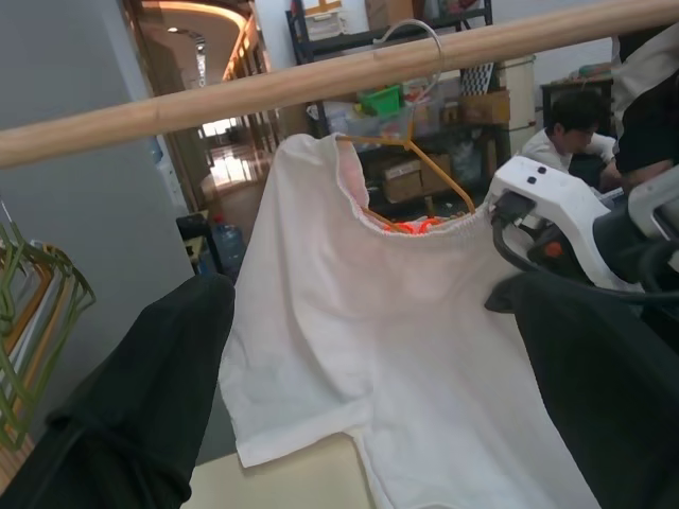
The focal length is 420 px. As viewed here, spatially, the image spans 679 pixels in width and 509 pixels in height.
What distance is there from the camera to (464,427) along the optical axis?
13.45 inches

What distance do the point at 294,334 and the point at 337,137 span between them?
18.4 cm

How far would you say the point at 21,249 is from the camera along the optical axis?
15.94 inches

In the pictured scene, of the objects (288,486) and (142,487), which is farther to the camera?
(288,486)

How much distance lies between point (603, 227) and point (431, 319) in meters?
0.165

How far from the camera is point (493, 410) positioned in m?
0.336

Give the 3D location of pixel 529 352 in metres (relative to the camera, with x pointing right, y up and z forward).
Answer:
(0.042, -0.021, 0.091)

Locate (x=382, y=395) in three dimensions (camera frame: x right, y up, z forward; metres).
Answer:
(0.041, -0.129, 0.389)

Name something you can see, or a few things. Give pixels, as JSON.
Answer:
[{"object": "wire hanger", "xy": [440, 175]}, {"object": "wooden rail", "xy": [213, 100]}, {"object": "person", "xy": [578, 122]}]

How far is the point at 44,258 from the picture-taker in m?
0.437

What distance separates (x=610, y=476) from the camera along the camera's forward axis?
0.067m

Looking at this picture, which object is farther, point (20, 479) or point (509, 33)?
point (509, 33)

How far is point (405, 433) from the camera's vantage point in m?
0.366

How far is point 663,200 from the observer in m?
0.217

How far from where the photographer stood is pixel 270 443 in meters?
0.393

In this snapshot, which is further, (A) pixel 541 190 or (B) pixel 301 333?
(B) pixel 301 333

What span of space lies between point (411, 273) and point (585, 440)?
285 mm

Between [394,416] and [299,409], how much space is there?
0.088 m
